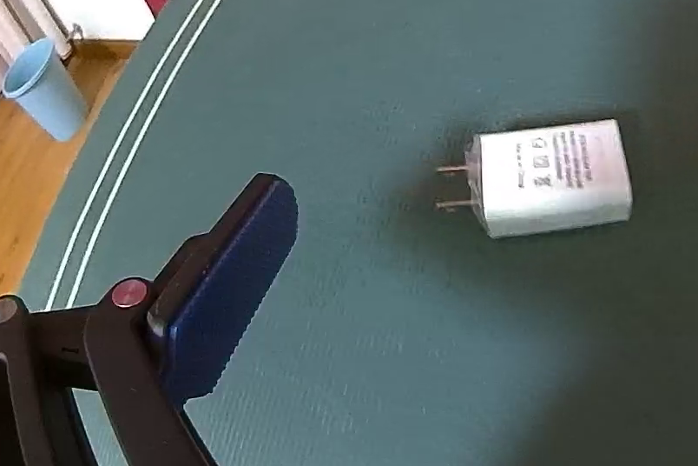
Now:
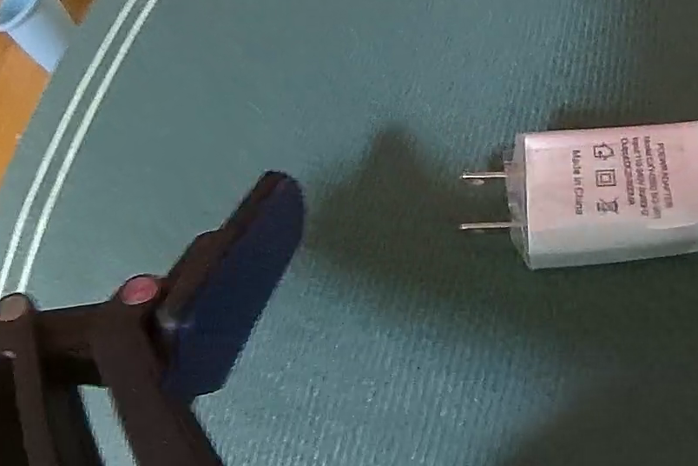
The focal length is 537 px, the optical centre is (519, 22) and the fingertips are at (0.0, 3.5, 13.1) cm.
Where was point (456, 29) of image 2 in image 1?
[433, 64]
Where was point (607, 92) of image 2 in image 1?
[555, 105]
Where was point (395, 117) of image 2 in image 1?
[385, 134]
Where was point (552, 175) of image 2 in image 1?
[501, 162]
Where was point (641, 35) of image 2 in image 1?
[582, 60]
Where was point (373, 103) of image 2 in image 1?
[367, 125]
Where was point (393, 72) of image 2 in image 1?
[383, 100]
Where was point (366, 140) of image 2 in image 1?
[361, 153]
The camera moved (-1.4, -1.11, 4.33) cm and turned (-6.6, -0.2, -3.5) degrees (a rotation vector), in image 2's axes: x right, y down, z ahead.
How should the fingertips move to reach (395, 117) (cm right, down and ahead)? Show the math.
Match in image 1: (385, 134)
Lens distortion: small
Without the rotation = (385, 134) rotated by (6.6, 0.2, 3.5) degrees = (385, 63)
Disparity in y = 63 - 117 = -54 px
Pixels from centre = 63 - 22 = 41 px
Depth = (focal length × move down - pixels from centre × move ahead) / disparity = (537 × (-1.11) - 41 × 4.33) / (-54) = (-596.07 - 177.53) / (-54) = -773.6 / (-54) = 14.3 cm
Right of the camera = (x - centre x) × depth / focal length = (395 - 519) × 14.3 / 537 = -3.3 cm
Down from the camera = (y - centre y) × depth / focal length = (117 - 22) × 14.3 / 537 = 2.5 cm
Offset = (right, down, depth) - fingertips = (-3.3, 2.5, 14.3) - (0.0, 3.5, 13.1) = (-3.3, -1.0, 1.2) cm
Between the fingers? maybe
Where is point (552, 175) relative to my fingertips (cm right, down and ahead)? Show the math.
Match in image 1: (501, 162)
Lens distortion: small
Without the rotation = (501, 162) rotated by (6.6, 0.2, 3.5) degrees = (497, 96)
Disparity in y = 96 - 175 = -79 px
Pixels from centre = 96 - 22 = 74 px
Depth = (focal length × move down - pixels from centre × move ahead) / disparity = (537 × (-1.11) - 74 × 4.33) / (-79) = (-596.07 - 320.42) / (-79) = -916.49 / (-79) = 11.6 cm
Right of the camera = (x - centre x) × depth / focal length = (552 - 519) × 11.6 / 537 = 0.7 cm
Down from the camera = (y - centre y) × depth / focal length = (175 - 22) × 11.6 / 537 = 3.3 cm
Offset = (right, down, depth) - fingertips = (0.7, 3.3, 11.6) - (0.0, 3.5, 13.1) = (0.7, -0.2, -1.5) cm
Between the fingers? yes
